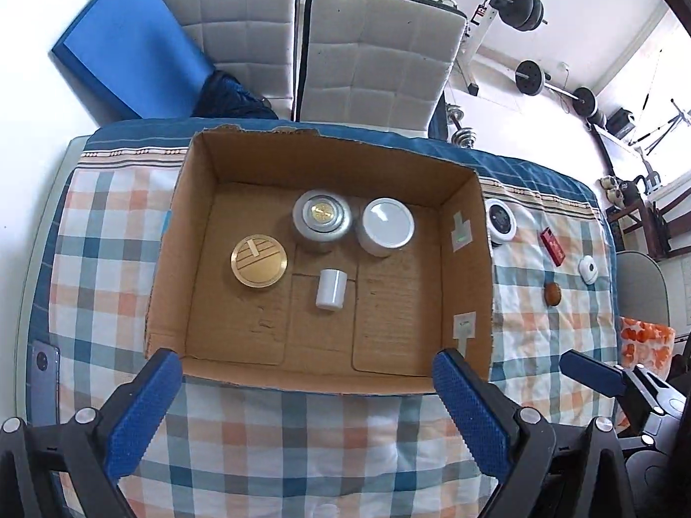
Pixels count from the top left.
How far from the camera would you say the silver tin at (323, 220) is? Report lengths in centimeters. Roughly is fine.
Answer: 34 cm
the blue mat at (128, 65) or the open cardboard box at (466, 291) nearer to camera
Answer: The open cardboard box
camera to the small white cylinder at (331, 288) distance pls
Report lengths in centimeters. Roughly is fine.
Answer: 35 cm
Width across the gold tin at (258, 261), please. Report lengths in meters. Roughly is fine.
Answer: 0.06 m
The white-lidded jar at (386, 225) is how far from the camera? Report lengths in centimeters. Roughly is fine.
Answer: 35 cm
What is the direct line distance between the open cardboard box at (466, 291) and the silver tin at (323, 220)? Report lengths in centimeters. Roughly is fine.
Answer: 19 cm
